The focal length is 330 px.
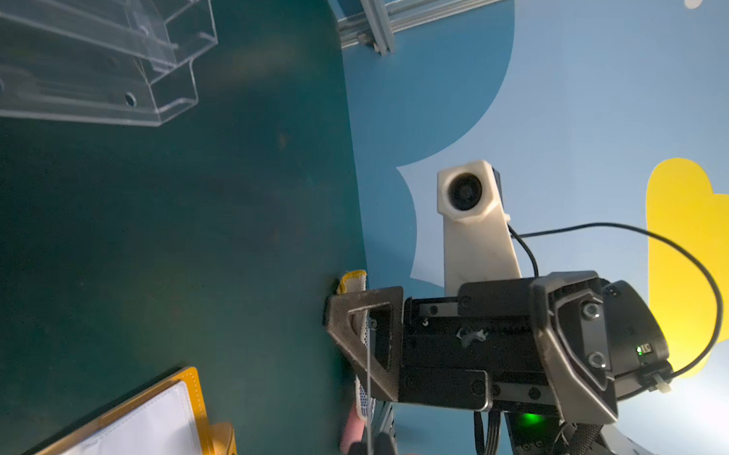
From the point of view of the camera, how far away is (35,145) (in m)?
0.144

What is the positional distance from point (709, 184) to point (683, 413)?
37.8cm

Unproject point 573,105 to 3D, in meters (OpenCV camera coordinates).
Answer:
(0.377, -0.200, 0.615)

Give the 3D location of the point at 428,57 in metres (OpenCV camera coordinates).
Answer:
(0.125, -0.306, 0.682)

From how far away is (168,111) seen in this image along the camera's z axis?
8.26 inches

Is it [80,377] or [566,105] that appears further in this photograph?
[566,105]

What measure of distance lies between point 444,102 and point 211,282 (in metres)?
0.581

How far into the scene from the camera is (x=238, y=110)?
0.956ft

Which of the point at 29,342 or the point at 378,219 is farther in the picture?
the point at 378,219

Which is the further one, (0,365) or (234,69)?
(234,69)

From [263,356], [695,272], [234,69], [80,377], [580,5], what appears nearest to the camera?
[80,377]

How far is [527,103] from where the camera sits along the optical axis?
63.5 centimetres

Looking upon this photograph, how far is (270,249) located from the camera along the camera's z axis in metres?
0.307

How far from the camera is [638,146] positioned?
588 millimetres

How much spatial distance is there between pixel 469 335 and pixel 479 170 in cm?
9.2

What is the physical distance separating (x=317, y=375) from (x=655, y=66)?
721mm

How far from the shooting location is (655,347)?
0.647 feet

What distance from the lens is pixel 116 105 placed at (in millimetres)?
180

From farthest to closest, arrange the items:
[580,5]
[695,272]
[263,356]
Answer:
[580,5]
[695,272]
[263,356]

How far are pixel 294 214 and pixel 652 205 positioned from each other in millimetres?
621

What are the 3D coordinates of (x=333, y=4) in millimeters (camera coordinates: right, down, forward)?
(-55, -366, 629)

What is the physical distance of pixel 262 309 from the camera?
278mm

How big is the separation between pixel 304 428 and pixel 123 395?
0.204 m
